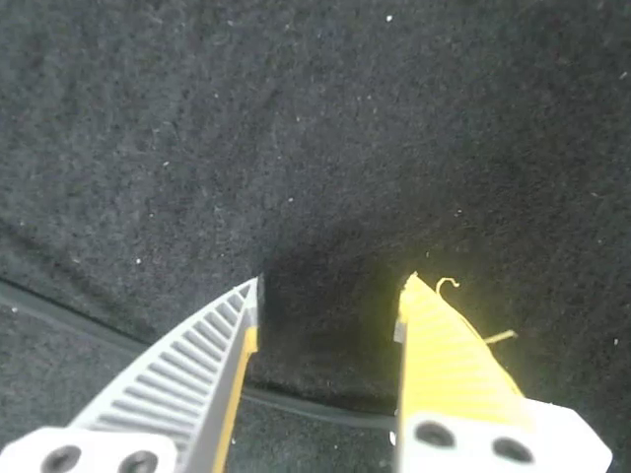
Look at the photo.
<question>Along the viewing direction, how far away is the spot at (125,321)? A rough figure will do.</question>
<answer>~13 cm.</answer>
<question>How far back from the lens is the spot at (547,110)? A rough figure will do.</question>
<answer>~12 cm.</answer>
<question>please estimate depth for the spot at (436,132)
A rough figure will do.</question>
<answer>~12 cm.</answer>
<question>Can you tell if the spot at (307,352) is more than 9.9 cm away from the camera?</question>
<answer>Yes.</answer>
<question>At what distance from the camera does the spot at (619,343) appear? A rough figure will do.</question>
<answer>~13 cm.</answer>
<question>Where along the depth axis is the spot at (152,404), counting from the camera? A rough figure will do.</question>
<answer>~8 cm.</answer>
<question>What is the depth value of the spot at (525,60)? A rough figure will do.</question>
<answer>~11 cm.</answer>
